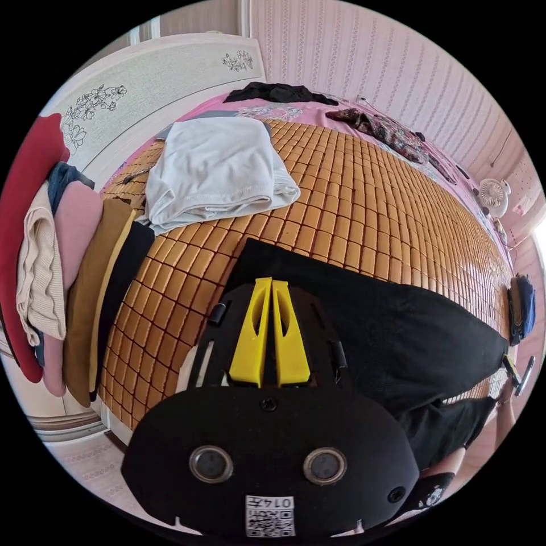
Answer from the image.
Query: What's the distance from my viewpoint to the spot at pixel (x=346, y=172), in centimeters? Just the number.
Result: 25.2
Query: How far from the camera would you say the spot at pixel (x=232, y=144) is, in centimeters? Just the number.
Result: 20.8
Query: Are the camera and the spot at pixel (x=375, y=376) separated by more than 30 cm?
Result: No
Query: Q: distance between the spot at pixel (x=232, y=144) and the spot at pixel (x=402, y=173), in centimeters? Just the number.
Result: 41.9
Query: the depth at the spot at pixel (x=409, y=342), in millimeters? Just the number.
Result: 146
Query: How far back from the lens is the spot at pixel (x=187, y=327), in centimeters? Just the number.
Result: 15.7
